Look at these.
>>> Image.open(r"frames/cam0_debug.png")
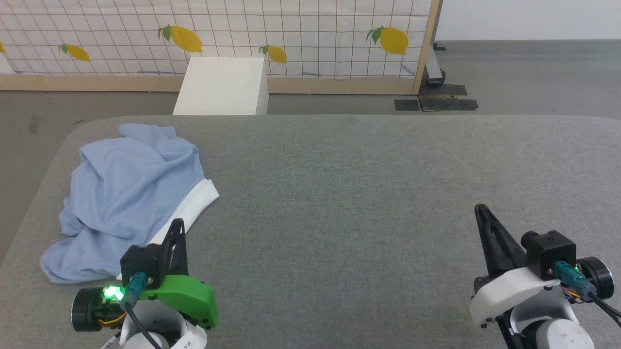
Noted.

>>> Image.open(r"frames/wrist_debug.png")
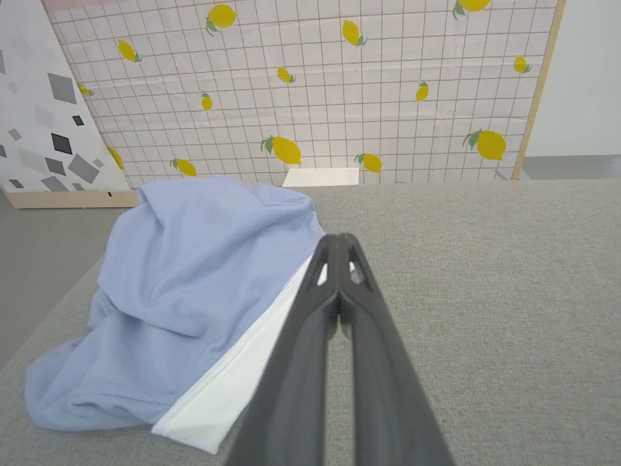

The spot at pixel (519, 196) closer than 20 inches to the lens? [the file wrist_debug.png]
yes
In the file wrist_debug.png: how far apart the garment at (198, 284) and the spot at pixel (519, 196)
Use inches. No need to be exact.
15 inches
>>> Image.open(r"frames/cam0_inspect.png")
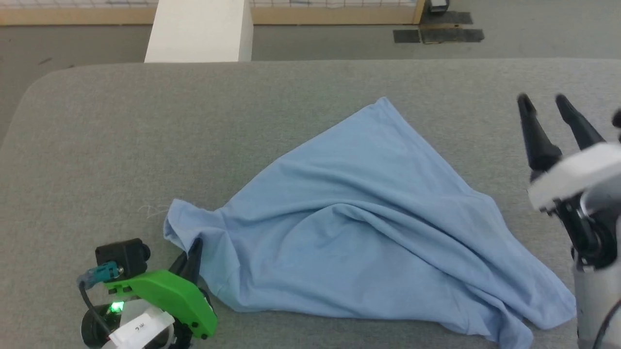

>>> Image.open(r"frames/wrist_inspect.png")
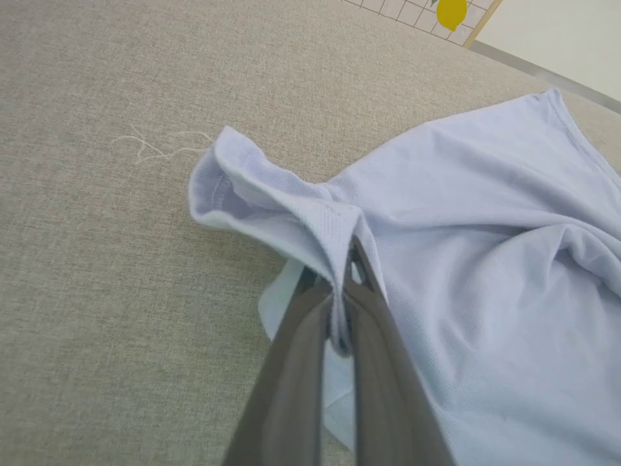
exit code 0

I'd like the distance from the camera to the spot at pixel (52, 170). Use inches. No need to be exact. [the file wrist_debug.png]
44 inches
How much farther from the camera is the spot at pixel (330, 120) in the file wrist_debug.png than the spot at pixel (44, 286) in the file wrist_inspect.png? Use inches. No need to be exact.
29 inches
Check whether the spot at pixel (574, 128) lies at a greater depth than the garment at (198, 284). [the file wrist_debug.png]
yes
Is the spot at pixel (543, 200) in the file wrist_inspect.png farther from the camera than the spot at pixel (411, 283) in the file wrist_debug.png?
no
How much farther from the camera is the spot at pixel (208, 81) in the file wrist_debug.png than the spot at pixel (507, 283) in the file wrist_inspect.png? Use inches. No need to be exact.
26 inches
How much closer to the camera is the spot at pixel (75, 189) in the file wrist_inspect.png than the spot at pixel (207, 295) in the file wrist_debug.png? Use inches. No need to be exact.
3 inches
